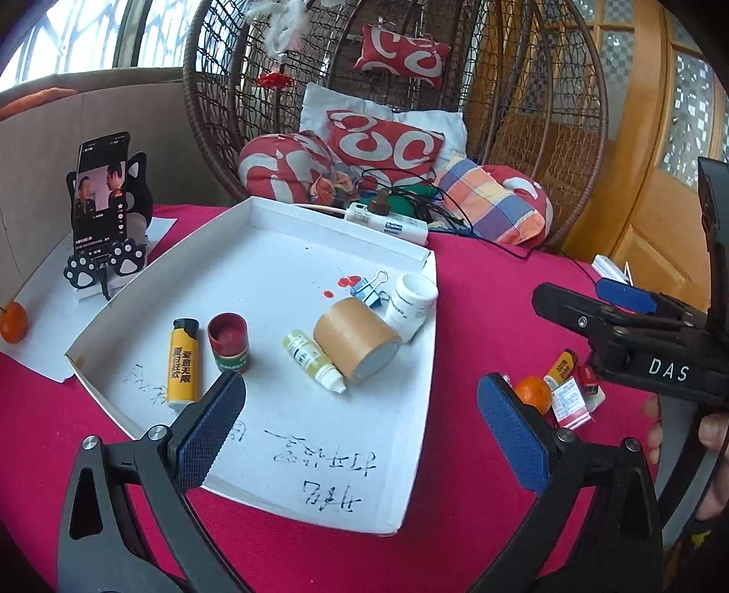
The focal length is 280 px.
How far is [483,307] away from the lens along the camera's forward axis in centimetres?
33.5

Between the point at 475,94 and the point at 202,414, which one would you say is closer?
the point at 202,414

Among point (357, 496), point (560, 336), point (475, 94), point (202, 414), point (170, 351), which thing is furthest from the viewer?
point (475, 94)

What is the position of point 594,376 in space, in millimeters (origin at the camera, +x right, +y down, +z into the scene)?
(256, 85, 219)

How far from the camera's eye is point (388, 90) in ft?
2.727

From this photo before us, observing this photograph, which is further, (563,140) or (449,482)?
(563,140)

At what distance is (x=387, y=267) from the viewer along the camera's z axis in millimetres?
357

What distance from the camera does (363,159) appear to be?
74.1 centimetres

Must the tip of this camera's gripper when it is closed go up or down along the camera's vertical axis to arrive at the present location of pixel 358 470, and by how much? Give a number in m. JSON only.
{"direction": "down", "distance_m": 0.081}

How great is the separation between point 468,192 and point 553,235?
23.8cm

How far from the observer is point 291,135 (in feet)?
1.843

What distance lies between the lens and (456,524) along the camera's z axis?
139 mm

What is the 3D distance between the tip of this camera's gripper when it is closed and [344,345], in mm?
67

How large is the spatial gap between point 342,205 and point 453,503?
1.694 feet

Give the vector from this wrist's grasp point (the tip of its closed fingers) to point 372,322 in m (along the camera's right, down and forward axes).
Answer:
(0.009, -0.017, 0.074)

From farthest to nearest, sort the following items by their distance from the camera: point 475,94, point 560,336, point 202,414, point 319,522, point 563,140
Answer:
point 475,94 → point 563,140 → point 560,336 → point 319,522 → point 202,414

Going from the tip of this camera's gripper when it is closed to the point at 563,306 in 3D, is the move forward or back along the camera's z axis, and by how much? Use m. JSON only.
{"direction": "back", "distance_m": 0.018}

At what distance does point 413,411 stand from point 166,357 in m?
0.200

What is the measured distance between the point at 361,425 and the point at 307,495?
6.6cm

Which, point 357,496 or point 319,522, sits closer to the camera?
point 319,522

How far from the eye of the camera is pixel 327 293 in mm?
291

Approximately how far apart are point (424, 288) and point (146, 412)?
245 millimetres

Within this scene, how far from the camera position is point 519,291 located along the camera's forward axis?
15.21 inches

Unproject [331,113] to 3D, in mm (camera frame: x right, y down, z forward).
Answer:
(-88, -553, 706)

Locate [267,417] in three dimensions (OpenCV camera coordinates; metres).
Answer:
(-0.066, 0.084, 0.178)

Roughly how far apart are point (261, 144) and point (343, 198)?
201 millimetres

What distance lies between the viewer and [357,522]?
0.135 m
